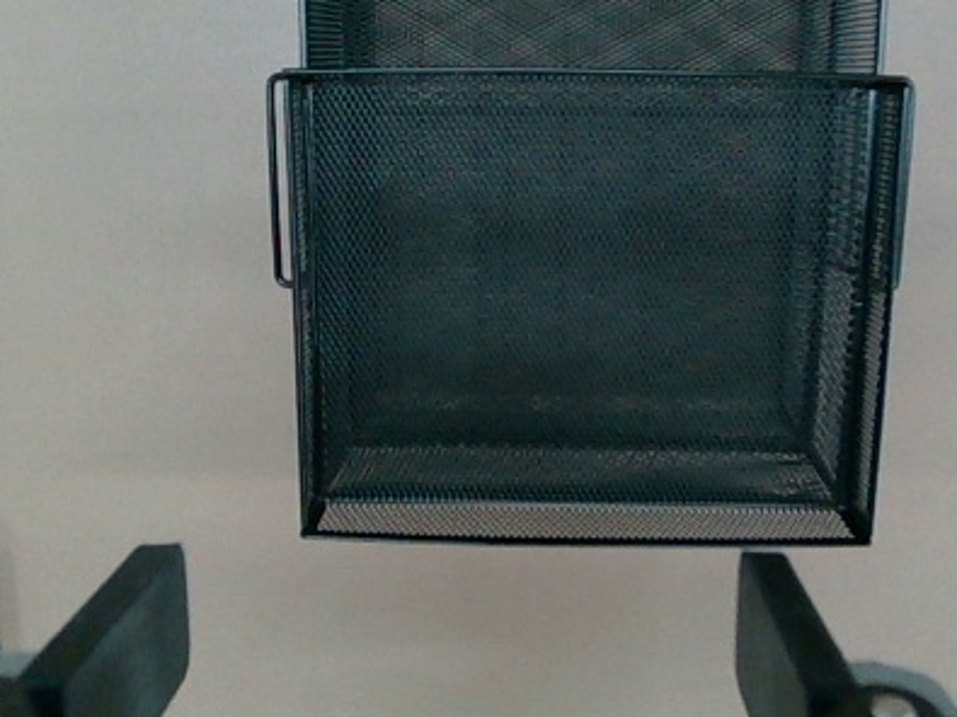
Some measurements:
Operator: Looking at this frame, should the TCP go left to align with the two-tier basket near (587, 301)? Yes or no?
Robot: no
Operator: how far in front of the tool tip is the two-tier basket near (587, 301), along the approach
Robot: 371 mm forward.
